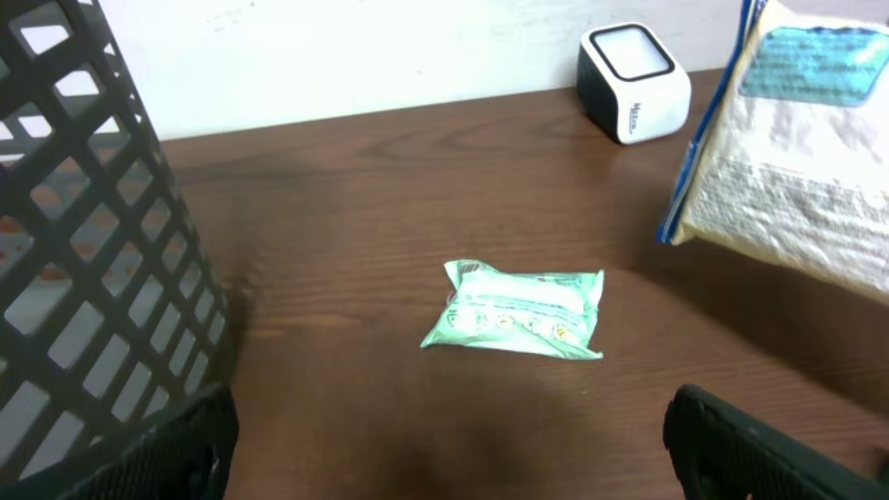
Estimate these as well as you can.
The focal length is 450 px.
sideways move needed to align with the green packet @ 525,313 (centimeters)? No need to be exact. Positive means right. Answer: +5
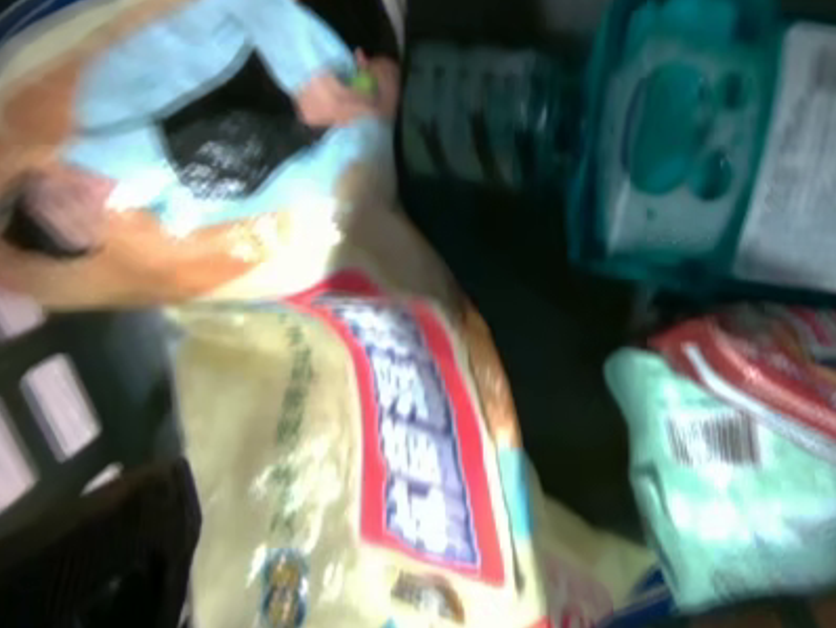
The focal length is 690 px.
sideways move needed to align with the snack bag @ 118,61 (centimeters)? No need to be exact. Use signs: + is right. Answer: -7
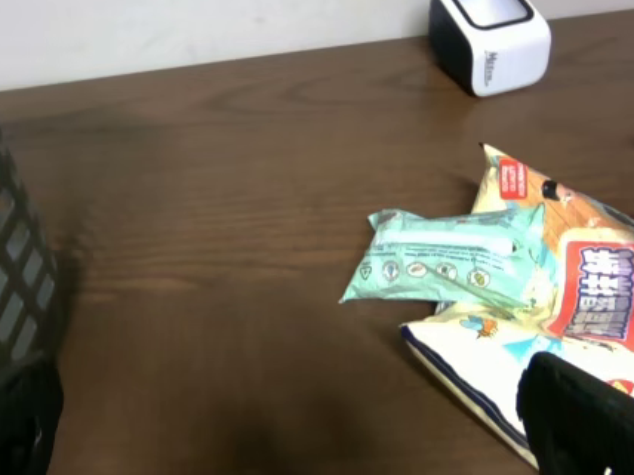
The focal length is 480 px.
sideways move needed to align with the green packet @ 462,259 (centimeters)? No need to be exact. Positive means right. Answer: +10
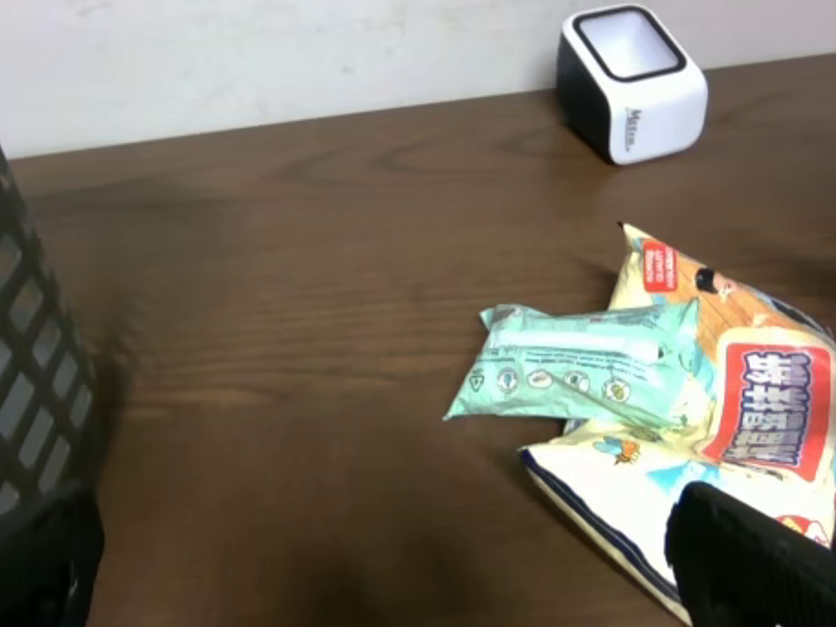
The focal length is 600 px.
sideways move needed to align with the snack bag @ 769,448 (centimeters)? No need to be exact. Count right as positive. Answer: +17
